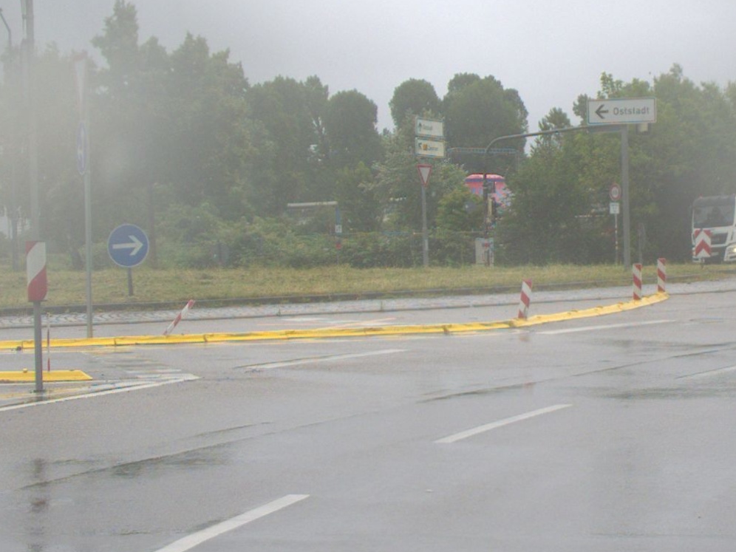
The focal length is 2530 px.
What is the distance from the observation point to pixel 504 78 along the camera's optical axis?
4555 centimetres

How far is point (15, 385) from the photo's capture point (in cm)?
2166

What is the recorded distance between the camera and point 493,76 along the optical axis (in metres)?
45.8

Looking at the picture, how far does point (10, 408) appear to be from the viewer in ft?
62.7

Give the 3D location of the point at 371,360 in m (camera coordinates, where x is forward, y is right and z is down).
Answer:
(24.34, 0.04, 0.80)

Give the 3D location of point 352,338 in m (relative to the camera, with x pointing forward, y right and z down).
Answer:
(28.26, -0.17, 0.69)

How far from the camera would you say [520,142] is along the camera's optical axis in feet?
150

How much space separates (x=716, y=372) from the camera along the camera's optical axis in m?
45.2

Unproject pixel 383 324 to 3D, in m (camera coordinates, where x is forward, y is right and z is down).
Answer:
(31.23, 0.18, 0.59)

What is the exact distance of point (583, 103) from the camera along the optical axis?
45.6 meters

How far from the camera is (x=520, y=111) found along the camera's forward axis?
45705 mm

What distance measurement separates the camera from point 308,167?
35441mm
